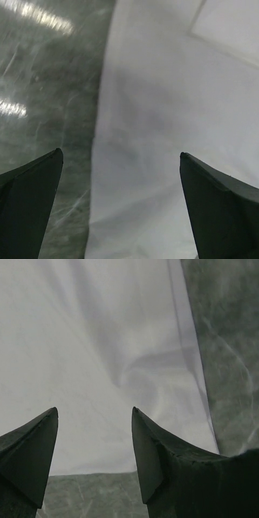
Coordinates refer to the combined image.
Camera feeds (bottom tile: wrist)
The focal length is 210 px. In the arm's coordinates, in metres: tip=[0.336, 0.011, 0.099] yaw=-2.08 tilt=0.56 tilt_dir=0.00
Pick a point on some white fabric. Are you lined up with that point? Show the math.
White fabric: pixel (48, 345)
Spot straight below the gripper: (120, 375)
Offset right in the picture ≈ -0.082 m
Offset up in the picture ≈ 0.026 m
Picture right, in the arm's axes = (cos(yaw), sin(yaw)) = (cos(-2.08), sin(-2.08)) = (-0.487, -0.873)
Picture up, in the arm's axes = (-sin(yaw), cos(yaw)) = (0.873, -0.487)
Move = offset right × picture right + offset up × picture up = -0.082 × (-0.487, -0.873) + 0.026 × (0.873, -0.487) = (0.063, 0.059) m
New position = tip + move = (0.336, 0.011) + (0.063, 0.059) = (0.399, 0.070) m
Distance to move = √(0.063² + 0.059²) = 0.086 m
Lined up (within 0.02 m)? 0.086 ≥ 0.02, so no
